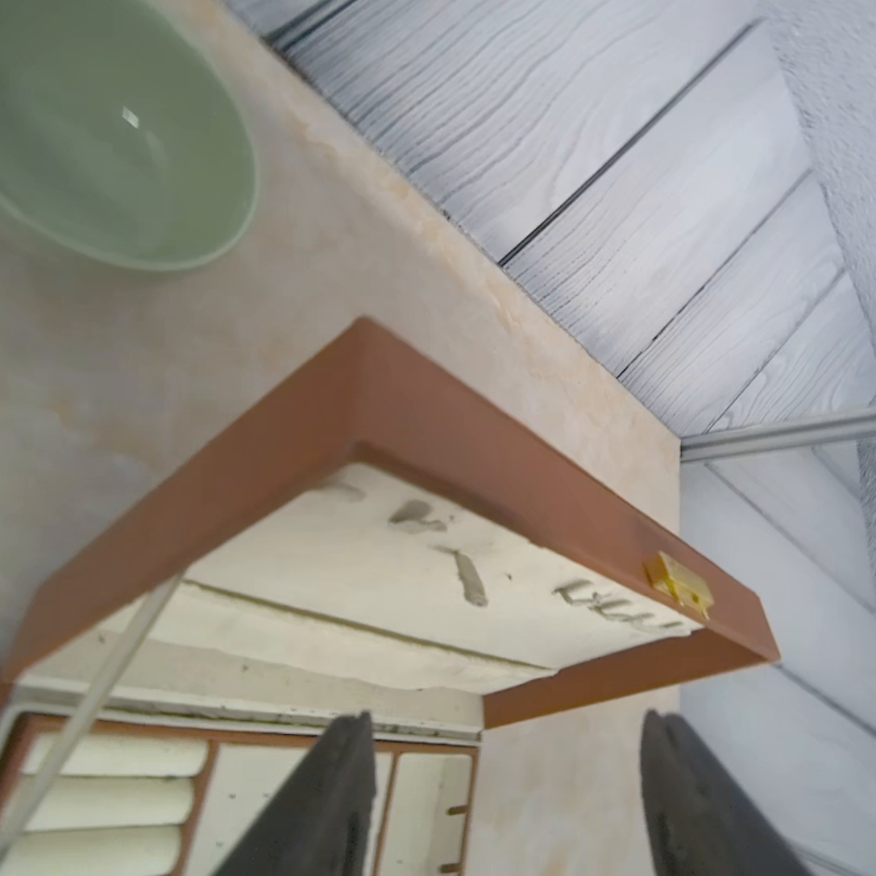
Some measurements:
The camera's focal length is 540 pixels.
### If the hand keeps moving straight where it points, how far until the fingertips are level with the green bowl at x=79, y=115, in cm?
About 19.9 cm.

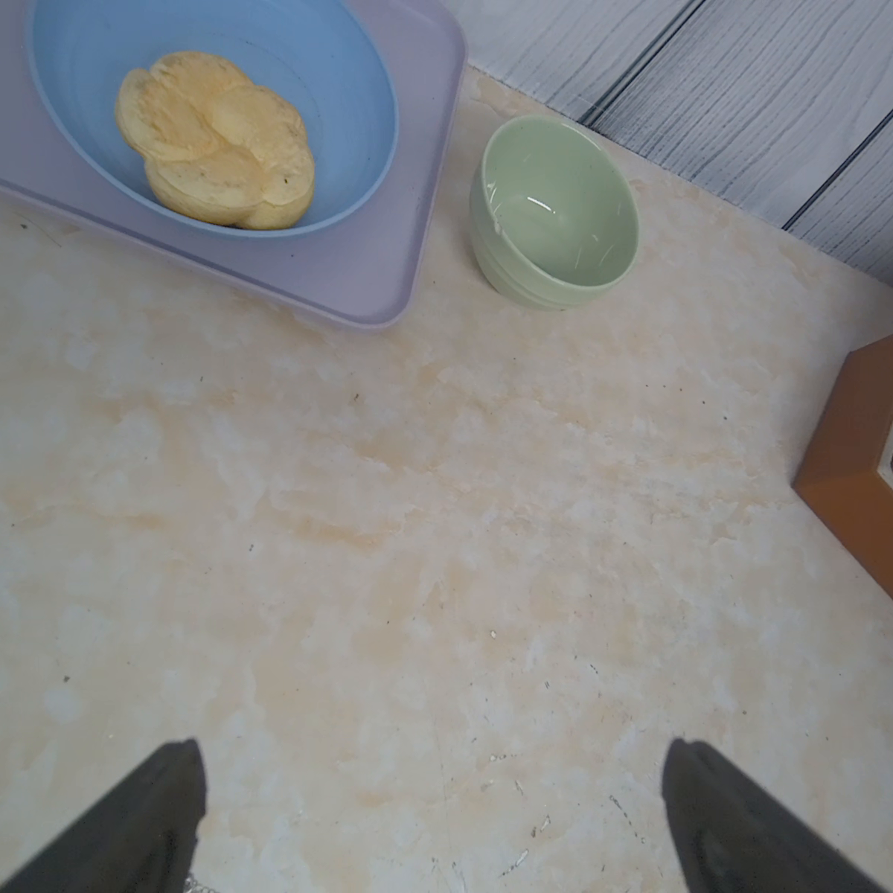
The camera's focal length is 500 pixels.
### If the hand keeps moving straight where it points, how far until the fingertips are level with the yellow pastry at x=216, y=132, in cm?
About 25.2 cm.

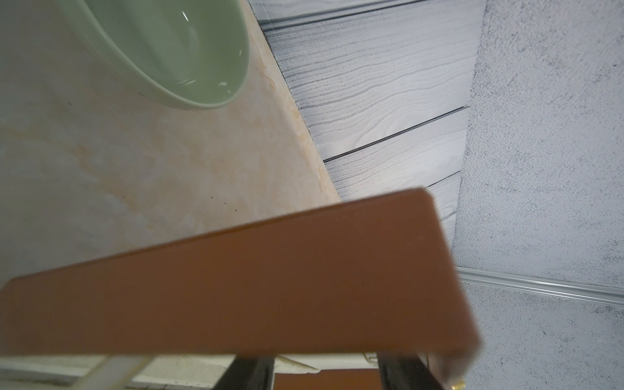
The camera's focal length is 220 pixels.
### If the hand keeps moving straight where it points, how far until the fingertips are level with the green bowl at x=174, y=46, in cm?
About 14.3 cm.

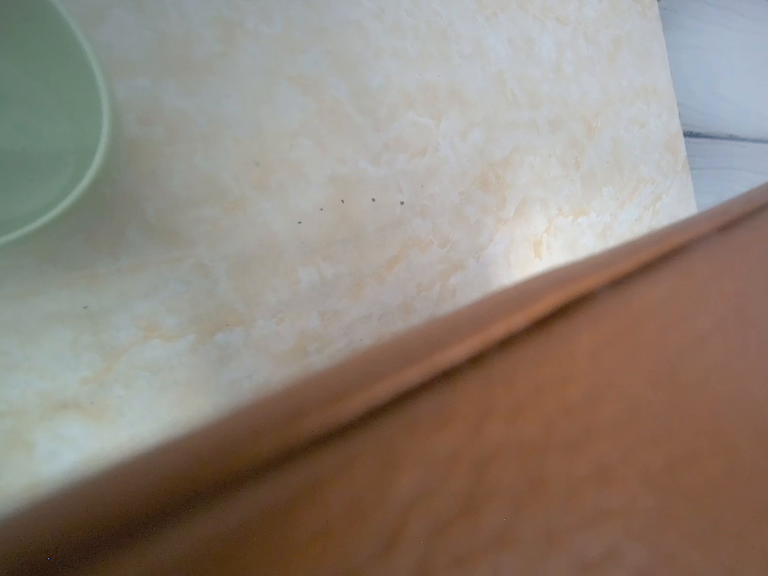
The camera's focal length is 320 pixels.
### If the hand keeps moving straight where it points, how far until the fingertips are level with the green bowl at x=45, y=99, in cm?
About 9.3 cm.

